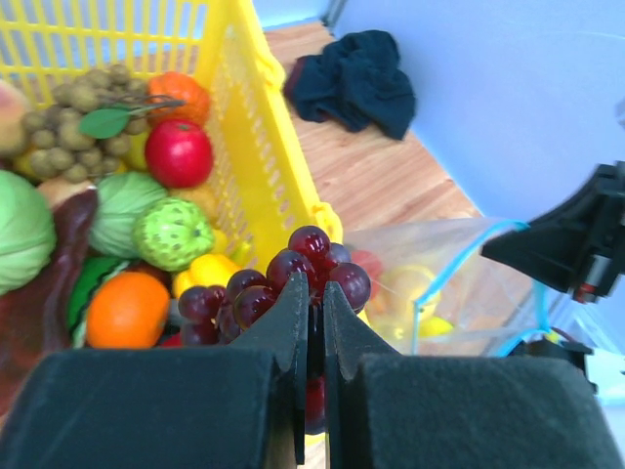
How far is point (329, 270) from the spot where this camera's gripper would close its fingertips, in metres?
0.018

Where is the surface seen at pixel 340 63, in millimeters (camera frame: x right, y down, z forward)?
(39, -310, 677)

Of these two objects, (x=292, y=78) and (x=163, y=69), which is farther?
(x=292, y=78)

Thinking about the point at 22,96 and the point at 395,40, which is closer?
the point at 22,96

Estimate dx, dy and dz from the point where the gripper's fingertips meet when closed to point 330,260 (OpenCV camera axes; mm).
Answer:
(6, -9, 20)

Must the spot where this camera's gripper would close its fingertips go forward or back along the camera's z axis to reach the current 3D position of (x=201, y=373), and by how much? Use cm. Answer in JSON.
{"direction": "back", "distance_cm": 11.6}

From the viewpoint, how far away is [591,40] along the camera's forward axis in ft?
1.850

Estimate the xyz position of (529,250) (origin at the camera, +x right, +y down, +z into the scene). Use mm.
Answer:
(186, 11, 334)

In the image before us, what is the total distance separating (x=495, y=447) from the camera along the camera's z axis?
0.030m

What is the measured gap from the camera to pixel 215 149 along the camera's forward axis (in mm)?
473

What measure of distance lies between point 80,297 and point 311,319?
0.322m

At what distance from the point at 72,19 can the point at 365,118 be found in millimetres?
466

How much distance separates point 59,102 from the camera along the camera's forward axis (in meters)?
0.373

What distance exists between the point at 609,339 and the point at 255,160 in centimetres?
78.0

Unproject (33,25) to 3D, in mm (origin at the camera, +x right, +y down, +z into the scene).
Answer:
(-275, -205, 365)

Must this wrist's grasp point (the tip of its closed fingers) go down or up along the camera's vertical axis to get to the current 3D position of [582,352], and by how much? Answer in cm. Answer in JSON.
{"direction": "down", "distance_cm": 12.5}

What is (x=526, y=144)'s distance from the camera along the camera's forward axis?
2.293ft

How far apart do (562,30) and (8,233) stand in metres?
0.749

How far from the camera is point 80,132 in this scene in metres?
0.335

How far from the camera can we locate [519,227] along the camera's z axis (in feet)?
1.109

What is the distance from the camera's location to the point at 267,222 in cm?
37.7

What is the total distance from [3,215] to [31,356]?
109mm

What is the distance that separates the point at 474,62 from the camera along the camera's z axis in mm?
698

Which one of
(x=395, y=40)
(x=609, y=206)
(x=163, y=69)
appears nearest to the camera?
(x=609, y=206)

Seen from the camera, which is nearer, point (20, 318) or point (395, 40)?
point (20, 318)

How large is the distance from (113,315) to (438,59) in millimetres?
722

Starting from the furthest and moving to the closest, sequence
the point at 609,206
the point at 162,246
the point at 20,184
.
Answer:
1. the point at 162,246
2. the point at 20,184
3. the point at 609,206
